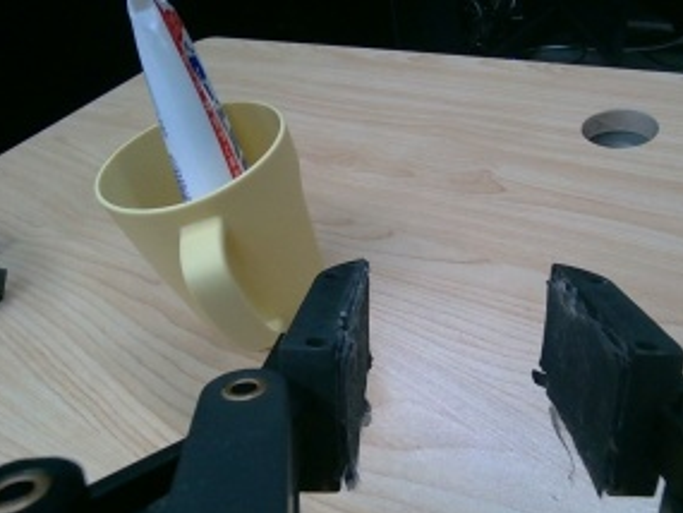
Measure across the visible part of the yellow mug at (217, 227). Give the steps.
Physical size ≈ 7.7 cm
Edges: (161, 274), (298, 162)
Size in the image = √((298 - 161)² + (274 - 162)²) = 177 px
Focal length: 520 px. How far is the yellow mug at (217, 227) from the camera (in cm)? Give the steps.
Depth = focal length · physical size / size in the image = 520 · 7.7 / 177 = 22.6 cm
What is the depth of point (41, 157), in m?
0.496
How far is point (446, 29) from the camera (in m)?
1.558
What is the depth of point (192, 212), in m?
0.199
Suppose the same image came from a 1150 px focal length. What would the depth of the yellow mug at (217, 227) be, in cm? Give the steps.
Depth = focal length · physical size / size in the image = 1150 · 7.7 / 177 = 50.0 cm
